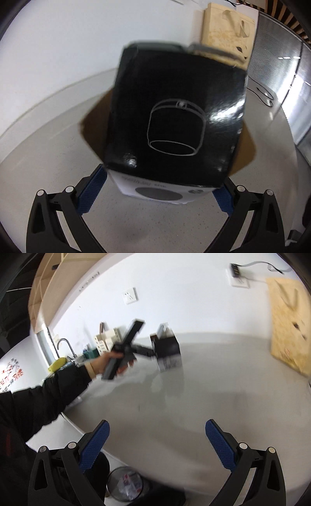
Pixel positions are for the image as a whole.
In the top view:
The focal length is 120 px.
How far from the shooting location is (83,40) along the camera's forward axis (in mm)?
172

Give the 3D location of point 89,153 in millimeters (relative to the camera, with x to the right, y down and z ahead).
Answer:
(-106, 37, 171)

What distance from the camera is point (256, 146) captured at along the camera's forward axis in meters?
0.199

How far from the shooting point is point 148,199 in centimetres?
13.0

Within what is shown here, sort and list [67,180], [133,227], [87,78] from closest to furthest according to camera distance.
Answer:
[133,227] < [67,180] < [87,78]

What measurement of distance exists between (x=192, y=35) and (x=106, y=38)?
40.3 centimetres

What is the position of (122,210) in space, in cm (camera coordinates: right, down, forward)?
(-4.1, 9.9, 12.0)

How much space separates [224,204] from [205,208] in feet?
0.265

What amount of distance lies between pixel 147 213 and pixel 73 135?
0.614 ft

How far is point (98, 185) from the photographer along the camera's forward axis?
84mm

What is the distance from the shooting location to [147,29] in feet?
0.864

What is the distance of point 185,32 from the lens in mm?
364

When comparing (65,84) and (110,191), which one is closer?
(110,191)

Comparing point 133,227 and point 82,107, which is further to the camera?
point 82,107

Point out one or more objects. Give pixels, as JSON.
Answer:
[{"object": "black box", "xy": [175, 120]}]

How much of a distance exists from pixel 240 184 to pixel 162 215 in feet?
0.442

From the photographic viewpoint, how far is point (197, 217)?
117mm

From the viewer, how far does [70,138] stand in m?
0.185
